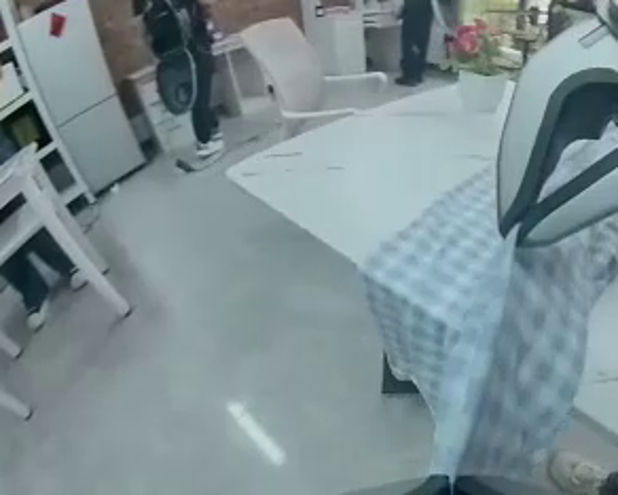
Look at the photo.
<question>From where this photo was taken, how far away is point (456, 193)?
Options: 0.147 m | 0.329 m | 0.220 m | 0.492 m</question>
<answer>0.329 m</answer>
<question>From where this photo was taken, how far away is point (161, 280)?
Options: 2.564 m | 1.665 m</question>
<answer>1.665 m</answer>
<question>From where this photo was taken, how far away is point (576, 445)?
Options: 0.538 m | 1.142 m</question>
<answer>0.538 m</answer>
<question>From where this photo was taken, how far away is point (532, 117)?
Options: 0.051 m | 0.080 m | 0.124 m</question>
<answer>0.124 m</answer>
